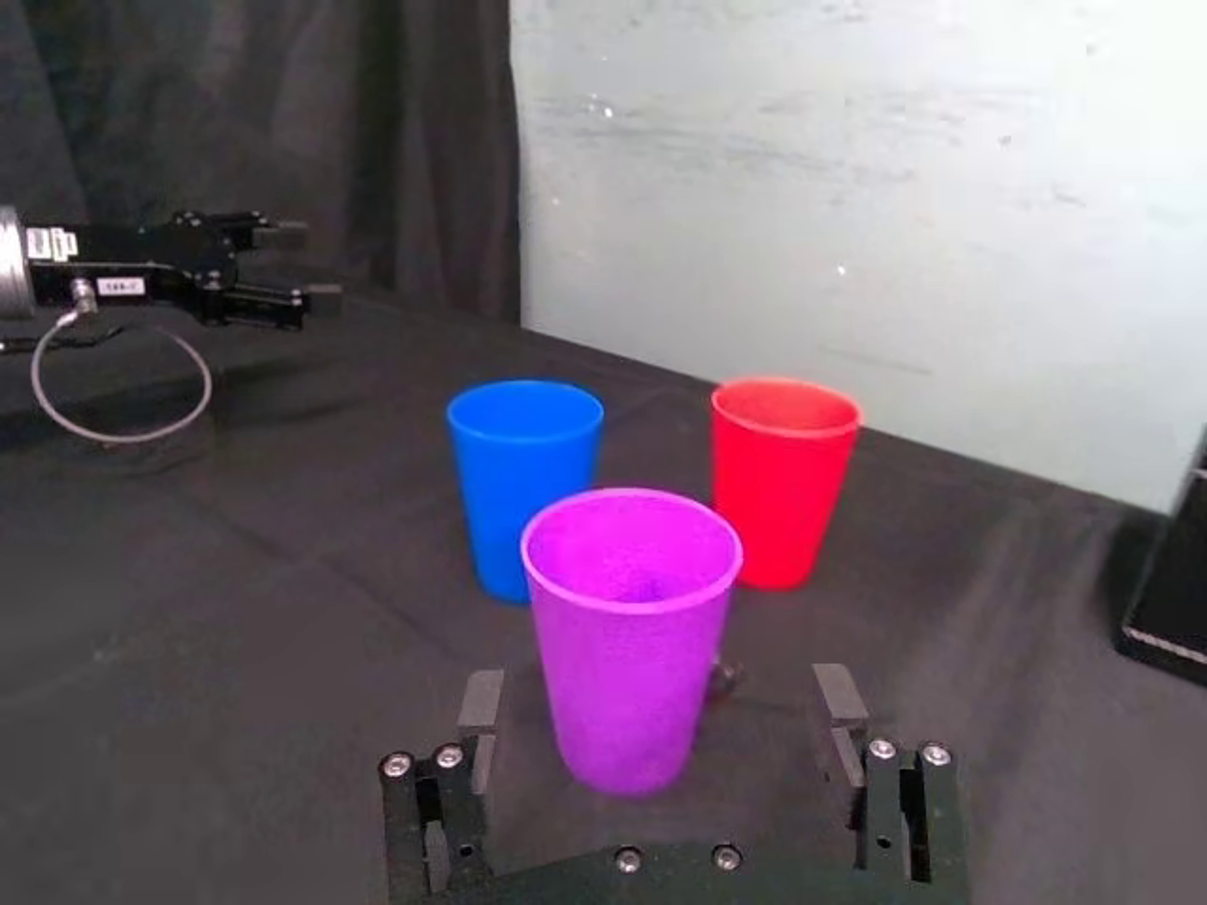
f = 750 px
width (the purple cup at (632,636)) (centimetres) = 5.2
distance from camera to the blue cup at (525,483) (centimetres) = 28.7
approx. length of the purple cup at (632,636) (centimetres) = 9.7
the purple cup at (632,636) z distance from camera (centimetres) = 19.1
